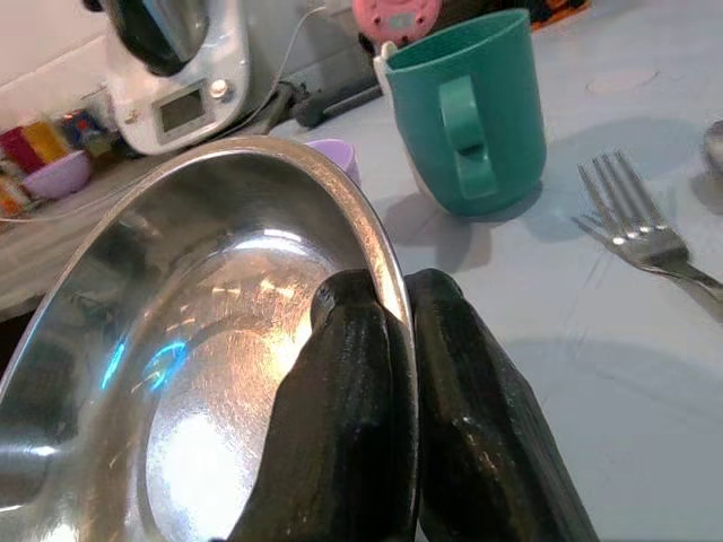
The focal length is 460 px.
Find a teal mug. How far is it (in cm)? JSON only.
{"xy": [463, 84], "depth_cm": 20.4}
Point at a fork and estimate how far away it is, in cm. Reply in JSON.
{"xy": [644, 239], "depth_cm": 19.0}
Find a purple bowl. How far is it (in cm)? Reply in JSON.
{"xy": [66, 175], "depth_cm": 95.8}
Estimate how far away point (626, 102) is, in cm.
31.9
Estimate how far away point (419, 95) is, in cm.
21.4
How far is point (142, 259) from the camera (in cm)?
17.1
